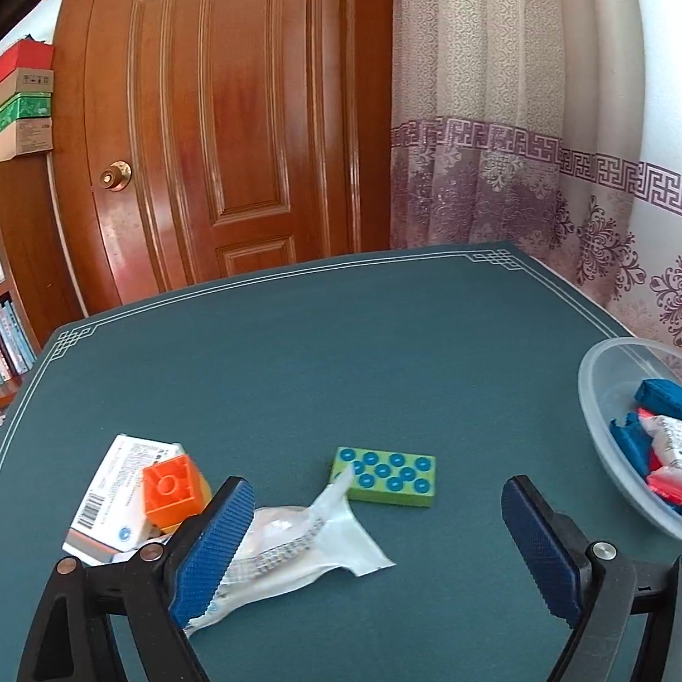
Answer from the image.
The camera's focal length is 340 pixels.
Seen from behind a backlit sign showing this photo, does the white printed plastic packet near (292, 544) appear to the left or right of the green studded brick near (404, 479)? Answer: Right
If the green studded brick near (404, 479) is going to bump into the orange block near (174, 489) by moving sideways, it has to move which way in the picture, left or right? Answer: Left
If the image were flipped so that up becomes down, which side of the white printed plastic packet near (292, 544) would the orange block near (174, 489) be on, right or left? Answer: Left
